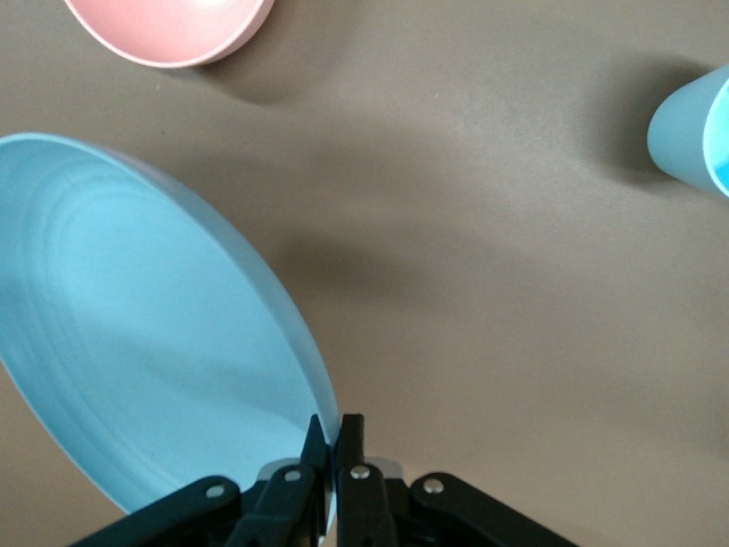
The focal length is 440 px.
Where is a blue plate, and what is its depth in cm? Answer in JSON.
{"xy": [161, 352], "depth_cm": 20.1}
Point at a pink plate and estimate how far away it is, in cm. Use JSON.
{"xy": [157, 33], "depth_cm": 27.9}
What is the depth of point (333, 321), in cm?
33.5
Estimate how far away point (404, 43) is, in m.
0.277
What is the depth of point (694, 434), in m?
0.319
